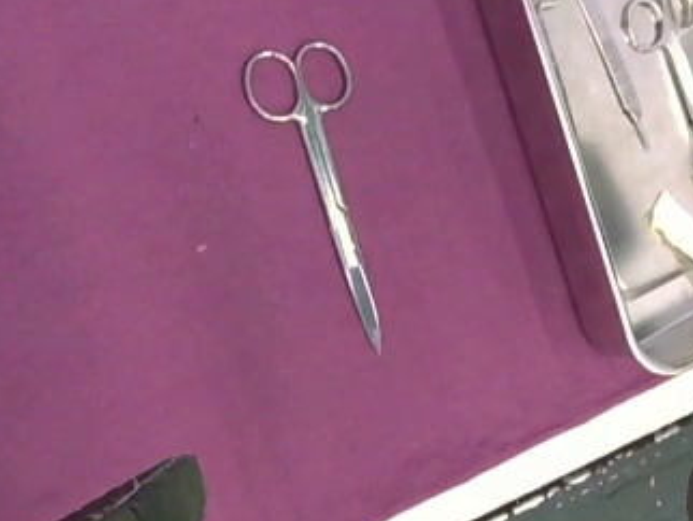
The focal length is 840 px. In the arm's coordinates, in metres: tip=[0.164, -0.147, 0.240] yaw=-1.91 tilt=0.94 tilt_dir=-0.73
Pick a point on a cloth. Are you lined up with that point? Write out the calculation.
Cloth: at (39, 270)
Going straight down, the gripper lands at: (206, 406)
Error right in the picture ≈ -0.064 m
Error up in the picture ≈ 0.056 m
Picture right, in the arm's axes = (cos(yaw), sin(yaw)) = (cos(-1.91), sin(-1.91)) = (-0.333, -0.943)
Picture up, in the arm's axes = (-sin(yaw), cos(yaw)) = (0.943, -0.333)
Move = error right × picture right + error up × picture up = -0.064 × (-0.333, -0.943) + 0.056 × (0.943, -0.333) = (0.074, 0.042) m
Goal = tip + move = (0.164, -0.147) + (0.074, 0.042) = (0.238, -0.105) m
Distance to move = √(0.074² + 0.042²) = 0.085 m
Lined up (within 0.02 m)? 0.085 ≥ 0.02, so no
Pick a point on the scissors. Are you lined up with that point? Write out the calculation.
Scissors: at (308, 113)
Going straight down, the gripper lands at: (206, 406)
Error right in the picture ≈ 0.044 m
Error up in the picture ≈ 0.128 m
Picture right, in the arm's axes = (cos(yaw), sin(yaw)) = (cos(-1.91), sin(-1.91)) = (-0.333, -0.943)
Picture up, in the arm's axes = (-sin(yaw), cos(yaw)) = (0.943, -0.333)
Move = error right × picture right + error up × picture up = 0.044 × (-0.333, -0.943) + 0.128 × (0.943, -0.333) = (0.106, -0.084) m
Goal = tip + move = (0.164, -0.147) + (0.106, -0.084) = (0.270, -0.231) m
Distance to move = √(0.106² + (-0.084)²) = 0.135 m
Lined up (within 0.02 m)? 0.135 ≥ 0.02, so no
